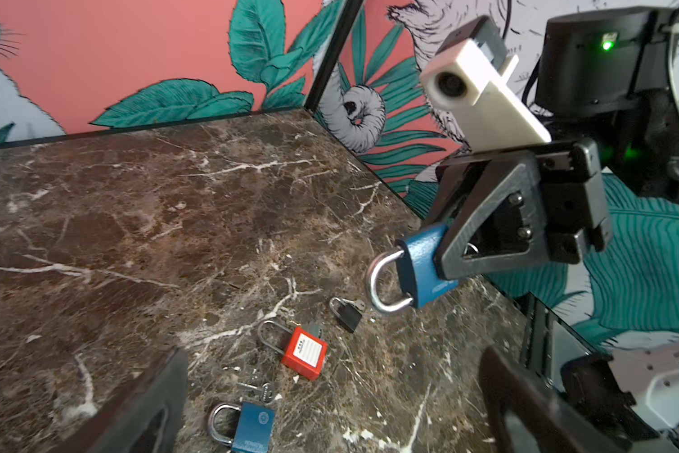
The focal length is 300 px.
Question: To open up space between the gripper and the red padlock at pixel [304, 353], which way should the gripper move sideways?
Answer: right

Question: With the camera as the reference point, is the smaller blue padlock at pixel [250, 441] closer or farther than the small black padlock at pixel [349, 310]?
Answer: closer

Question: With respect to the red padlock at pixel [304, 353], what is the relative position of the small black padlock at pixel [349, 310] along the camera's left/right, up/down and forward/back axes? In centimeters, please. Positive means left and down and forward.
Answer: -5.9, -1.9, 8.0

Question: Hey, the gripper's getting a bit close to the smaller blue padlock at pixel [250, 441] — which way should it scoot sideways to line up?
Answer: left

